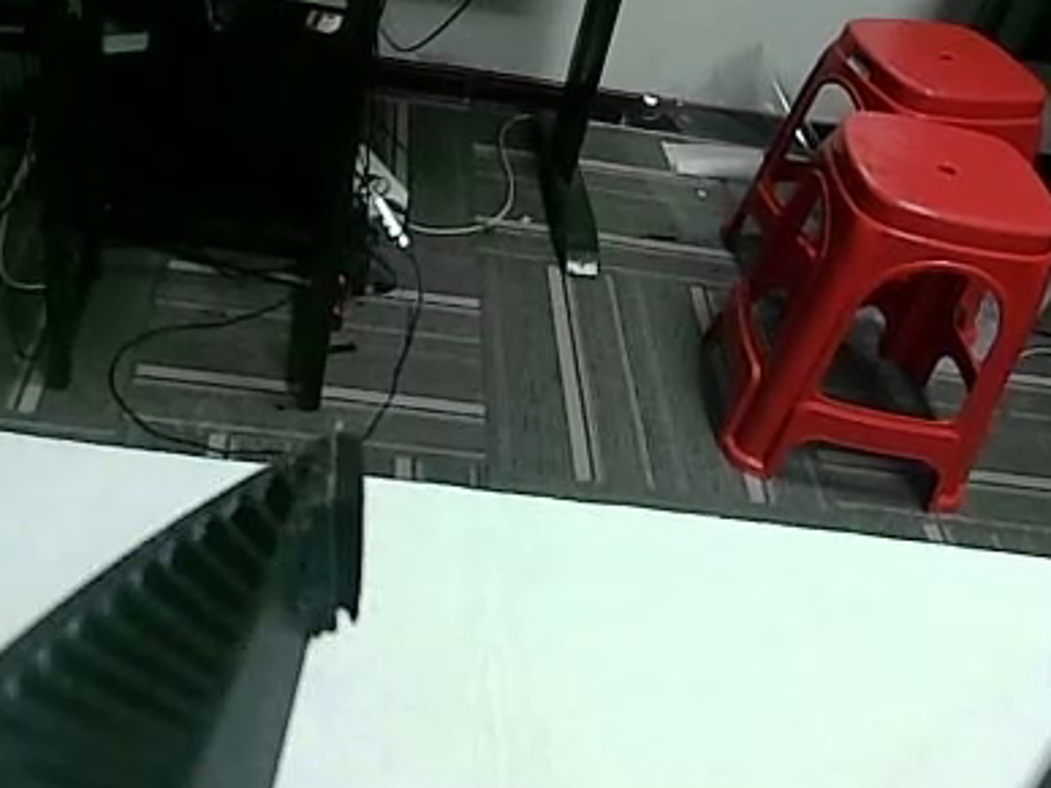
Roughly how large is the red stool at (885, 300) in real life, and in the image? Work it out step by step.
Real size ≈ 46.7 cm
Edges: (826, 442), (957, 129)
Size in pixels = √((957 - 826)² + (442 - 129)²) = 339 px
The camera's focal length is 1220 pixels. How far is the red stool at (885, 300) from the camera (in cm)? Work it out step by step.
Distance = focal length · real size / size in pixels = 1220 · 46.7 / 339 = 168.1 cm
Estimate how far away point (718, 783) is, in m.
0.491
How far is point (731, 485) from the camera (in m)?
1.693
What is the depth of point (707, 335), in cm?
194.4
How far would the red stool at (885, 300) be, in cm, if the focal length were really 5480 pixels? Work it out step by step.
Distance = focal length · real size / size in pixels = 5480 · 46.7 / 339 = 754.9 cm
